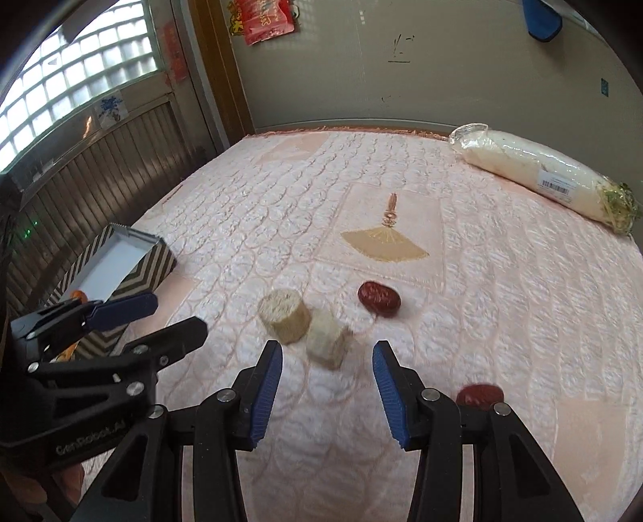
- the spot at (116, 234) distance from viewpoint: 11.9 inches
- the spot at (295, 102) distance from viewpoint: 22.0 inches
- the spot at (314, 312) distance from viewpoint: 6.7 inches
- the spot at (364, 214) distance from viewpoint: 9.2 inches
